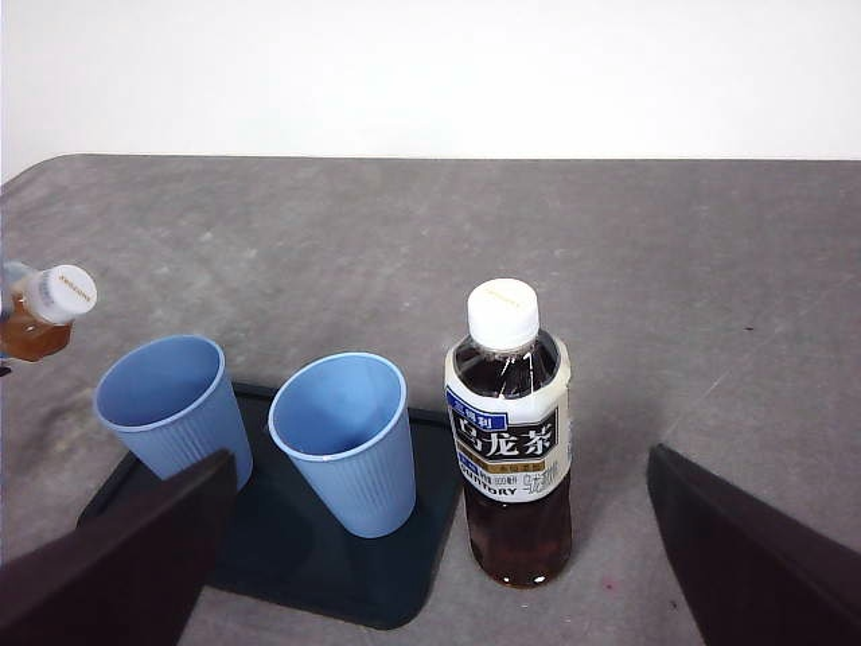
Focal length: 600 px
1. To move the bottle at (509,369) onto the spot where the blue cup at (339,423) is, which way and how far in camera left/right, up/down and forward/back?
left 9.9 cm / down 4.8 cm / forward 14.4 cm
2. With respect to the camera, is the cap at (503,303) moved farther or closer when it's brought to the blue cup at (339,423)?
farther
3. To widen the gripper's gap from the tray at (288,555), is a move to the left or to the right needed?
right
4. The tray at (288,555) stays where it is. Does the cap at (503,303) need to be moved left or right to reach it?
left
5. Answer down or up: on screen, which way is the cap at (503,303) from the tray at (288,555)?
up
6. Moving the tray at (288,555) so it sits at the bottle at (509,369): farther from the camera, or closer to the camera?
closer
